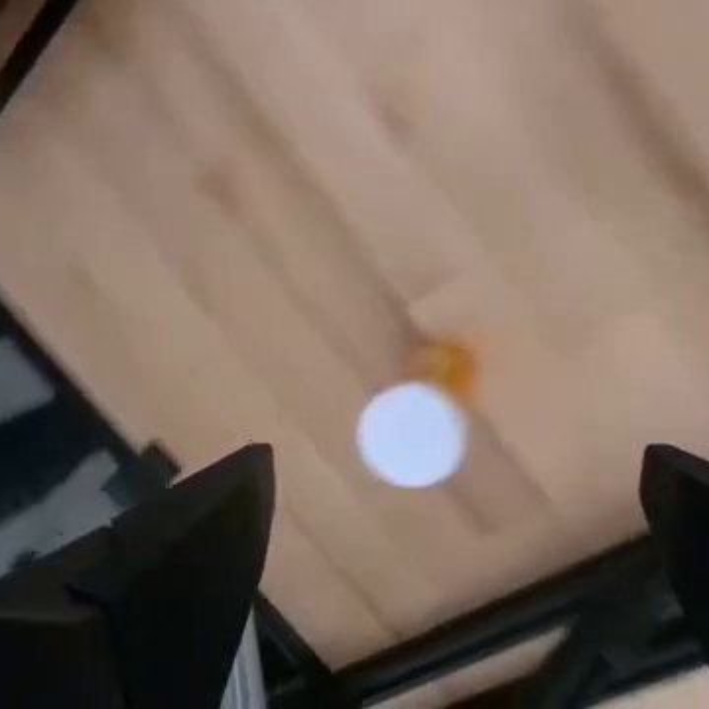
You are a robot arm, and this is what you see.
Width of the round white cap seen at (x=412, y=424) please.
~4.4cm.
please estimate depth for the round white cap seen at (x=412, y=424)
~25.7cm.
